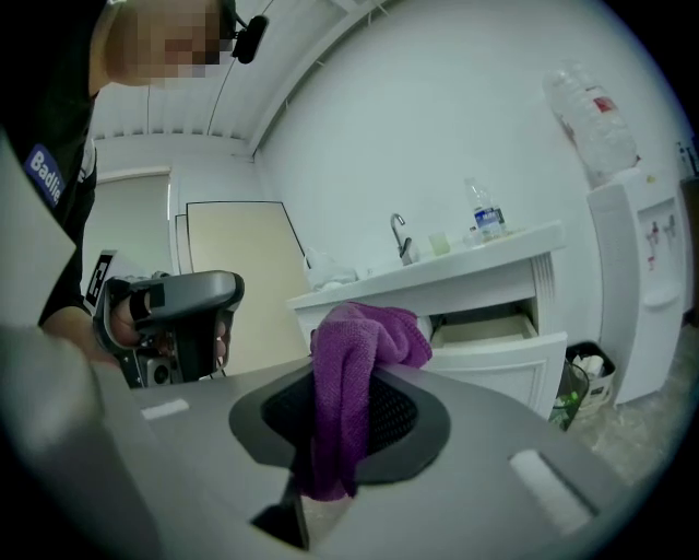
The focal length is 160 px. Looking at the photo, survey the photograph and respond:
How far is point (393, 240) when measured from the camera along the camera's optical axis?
3.087ft

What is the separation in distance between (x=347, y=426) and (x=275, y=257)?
145.2cm

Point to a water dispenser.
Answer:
[647, 261]

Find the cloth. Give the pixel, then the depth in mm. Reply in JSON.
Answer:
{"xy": [346, 383], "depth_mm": 80}

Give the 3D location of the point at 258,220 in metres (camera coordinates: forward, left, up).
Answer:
(1.379, 0.832, 0.524)

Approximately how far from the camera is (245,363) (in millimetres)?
915

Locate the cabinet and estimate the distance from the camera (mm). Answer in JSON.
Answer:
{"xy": [481, 286], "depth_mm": 325}

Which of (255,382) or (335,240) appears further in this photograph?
(335,240)

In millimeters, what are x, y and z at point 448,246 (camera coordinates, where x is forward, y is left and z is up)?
(697, -467, 142)

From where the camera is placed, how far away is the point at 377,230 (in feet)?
3.273

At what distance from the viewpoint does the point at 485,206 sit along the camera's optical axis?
37.3cm

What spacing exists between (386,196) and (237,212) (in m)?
1.275

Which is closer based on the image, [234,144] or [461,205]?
[461,205]

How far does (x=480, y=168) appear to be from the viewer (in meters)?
0.561

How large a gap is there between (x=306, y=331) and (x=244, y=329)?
1.708 feet

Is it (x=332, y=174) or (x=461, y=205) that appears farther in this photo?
(x=332, y=174)

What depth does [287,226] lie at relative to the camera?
5.106 ft

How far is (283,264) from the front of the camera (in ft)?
4.539

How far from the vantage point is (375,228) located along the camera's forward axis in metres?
1.004

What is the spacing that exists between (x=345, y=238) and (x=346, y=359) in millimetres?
1139
